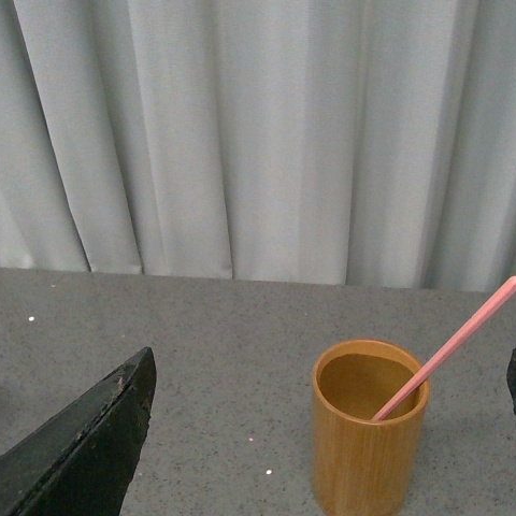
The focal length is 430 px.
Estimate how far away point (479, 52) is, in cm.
52.4
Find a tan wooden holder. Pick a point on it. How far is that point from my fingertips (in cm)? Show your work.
Where the fingertips would meet: at (322, 359), depth ≈ 10.0 cm
Tan wooden holder: at (369, 427), depth ≈ 27.8 cm
Ahead = object depth - fingertip depth = 27.8 - 10.0 = 17.8 cm
Right of the fingertips ≈ 4.5 cm
Down from the fingertips ≈ 8.5 cm
Distance = √(ahead² + right² + down²) = √(17.8² + 4.5² + 8.5²) = 20.2 cm
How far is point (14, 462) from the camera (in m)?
0.07
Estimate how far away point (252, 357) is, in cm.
50.8
